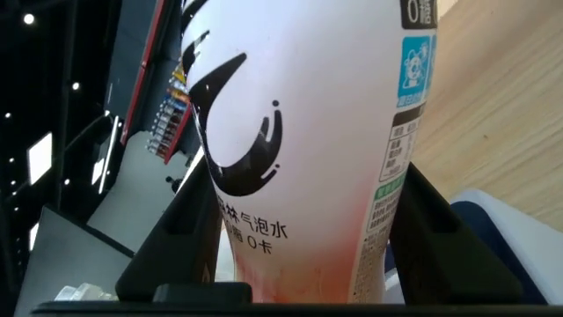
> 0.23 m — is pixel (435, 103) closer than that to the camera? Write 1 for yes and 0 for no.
0
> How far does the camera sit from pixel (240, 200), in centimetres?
Approximately 8.0 cm.
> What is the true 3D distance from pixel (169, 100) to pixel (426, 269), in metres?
That's roughly 2.354 m.
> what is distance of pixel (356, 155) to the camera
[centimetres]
6.9 cm from the camera.
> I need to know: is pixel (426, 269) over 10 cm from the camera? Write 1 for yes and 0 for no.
0
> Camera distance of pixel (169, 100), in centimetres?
Estimated at 220.3 cm.
